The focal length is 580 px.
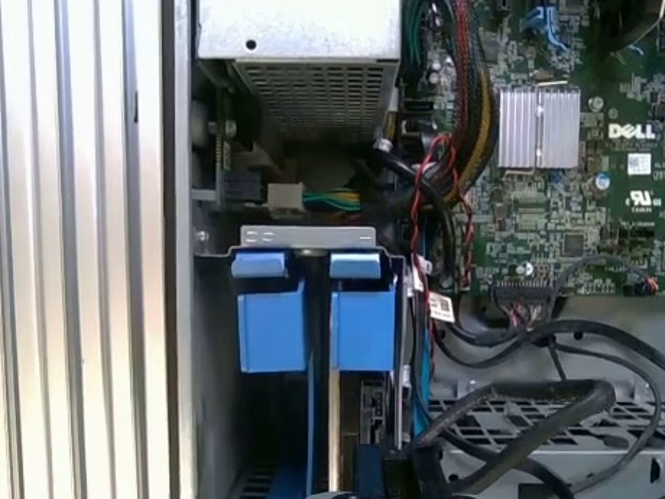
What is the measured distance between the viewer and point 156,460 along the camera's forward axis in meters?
0.344

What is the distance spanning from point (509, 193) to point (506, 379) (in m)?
0.109

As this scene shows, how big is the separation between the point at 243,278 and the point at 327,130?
0.117m

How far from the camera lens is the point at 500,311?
1.059 feet

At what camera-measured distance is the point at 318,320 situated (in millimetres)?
205

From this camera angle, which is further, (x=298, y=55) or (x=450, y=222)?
(x=450, y=222)

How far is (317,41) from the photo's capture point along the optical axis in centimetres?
17.9

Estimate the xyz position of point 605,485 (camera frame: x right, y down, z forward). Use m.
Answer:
(0.121, 0.104, 0.242)

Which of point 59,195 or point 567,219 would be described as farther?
point 59,195

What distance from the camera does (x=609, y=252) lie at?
1.046ft

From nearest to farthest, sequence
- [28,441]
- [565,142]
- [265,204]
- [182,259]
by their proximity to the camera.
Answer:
[182,259], [265,204], [565,142], [28,441]

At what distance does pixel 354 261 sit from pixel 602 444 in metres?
0.159

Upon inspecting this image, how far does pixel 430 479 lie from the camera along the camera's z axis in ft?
0.402

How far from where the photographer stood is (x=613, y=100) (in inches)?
12.56

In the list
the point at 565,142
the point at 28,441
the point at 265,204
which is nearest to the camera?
the point at 265,204

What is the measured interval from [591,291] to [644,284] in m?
0.027

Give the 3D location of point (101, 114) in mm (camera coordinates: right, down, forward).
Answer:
(-136, -79, 347)

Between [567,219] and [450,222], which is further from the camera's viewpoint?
[567,219]

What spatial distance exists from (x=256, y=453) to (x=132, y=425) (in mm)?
95

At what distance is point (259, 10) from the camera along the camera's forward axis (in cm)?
17.9

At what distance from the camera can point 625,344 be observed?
32.8cm

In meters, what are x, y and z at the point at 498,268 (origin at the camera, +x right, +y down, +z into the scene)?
(0.093, 0.011, 0.320)

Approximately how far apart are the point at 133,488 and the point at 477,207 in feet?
0.874
